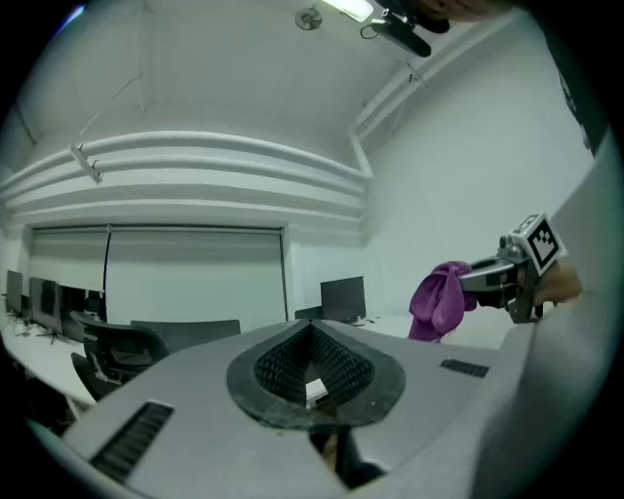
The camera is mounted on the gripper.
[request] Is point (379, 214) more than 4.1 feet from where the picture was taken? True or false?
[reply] True.
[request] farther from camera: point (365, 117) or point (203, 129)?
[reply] Point (365, 117).
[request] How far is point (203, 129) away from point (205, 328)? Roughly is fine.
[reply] 6 feet.
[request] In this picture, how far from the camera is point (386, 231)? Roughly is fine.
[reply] 5 feet.
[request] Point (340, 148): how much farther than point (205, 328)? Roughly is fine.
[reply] 4 feet.
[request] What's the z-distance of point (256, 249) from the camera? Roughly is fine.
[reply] 4 feet.
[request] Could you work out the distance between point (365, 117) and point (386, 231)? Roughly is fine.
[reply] 5 feet.
